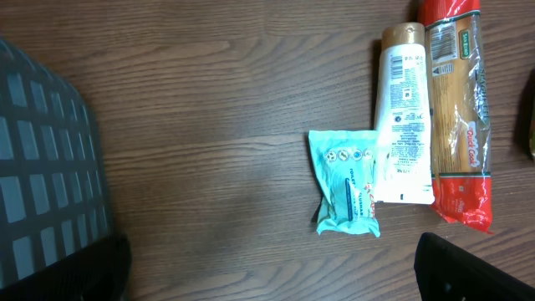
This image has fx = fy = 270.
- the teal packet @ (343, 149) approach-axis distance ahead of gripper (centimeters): 22.2
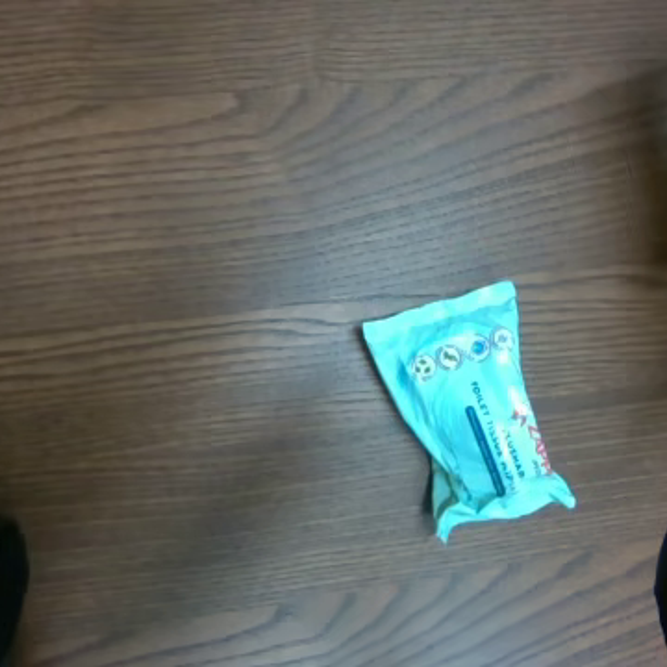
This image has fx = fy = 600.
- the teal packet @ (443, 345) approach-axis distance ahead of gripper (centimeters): 22.0
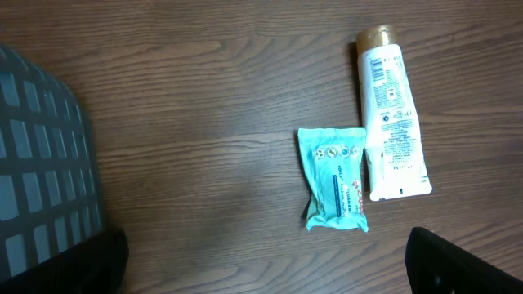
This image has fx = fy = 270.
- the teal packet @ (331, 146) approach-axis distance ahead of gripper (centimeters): 22.1
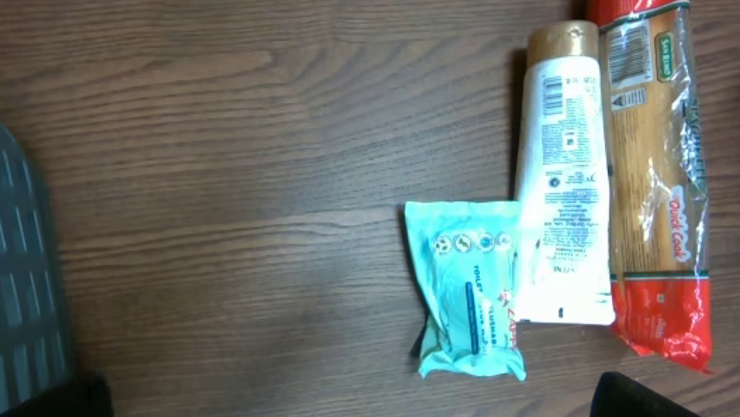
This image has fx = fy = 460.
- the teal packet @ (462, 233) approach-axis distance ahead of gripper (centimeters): 22.1
